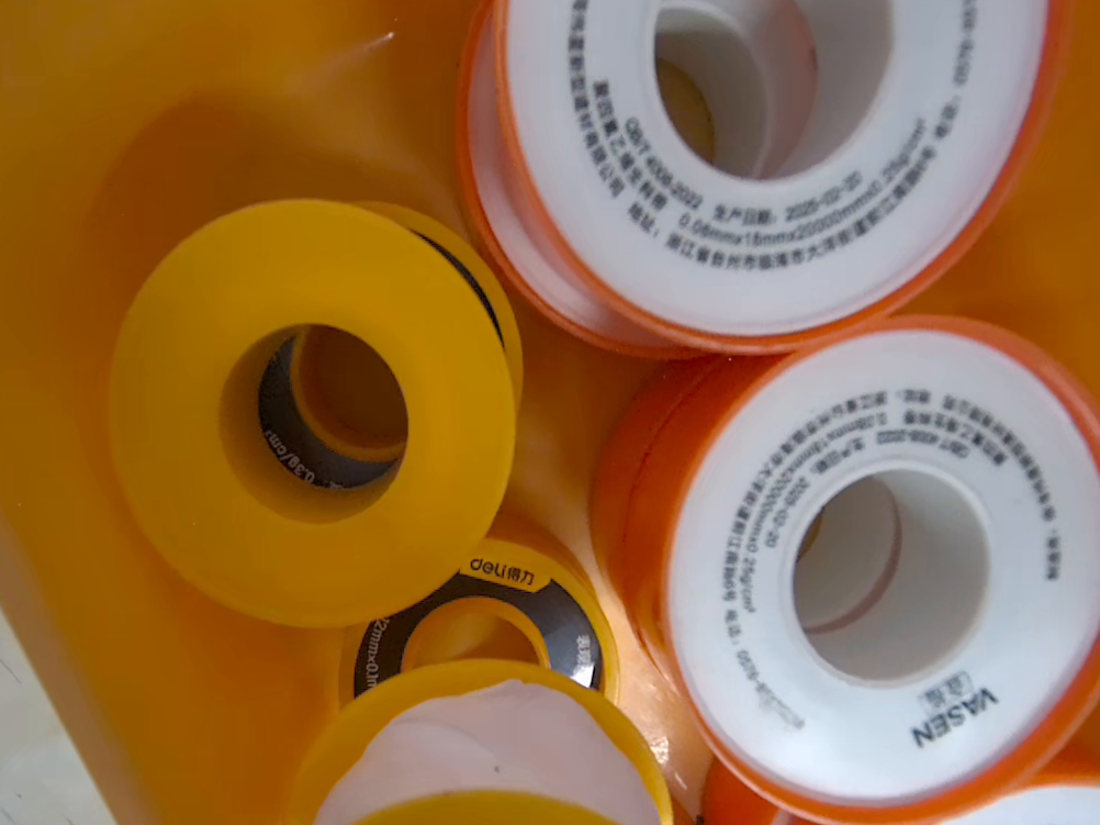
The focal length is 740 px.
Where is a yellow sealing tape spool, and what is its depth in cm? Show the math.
Position in the image: (302, 554)
Opposite edges: (108, 393), (514, 433)
Apparent span = sqrt((514 - 108)**2 + (433 - 393)**2) = 408 px
Physical span ~ 5.8 cm
Depth = focal length * physical span / apparent span = 740 * 5.8 / 408 = 10.5 cm
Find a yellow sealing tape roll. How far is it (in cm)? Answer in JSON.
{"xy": [514, 609], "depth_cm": 13.9}
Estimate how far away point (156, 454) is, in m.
0.105
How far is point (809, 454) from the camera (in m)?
0.105
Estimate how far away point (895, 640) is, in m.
0.117
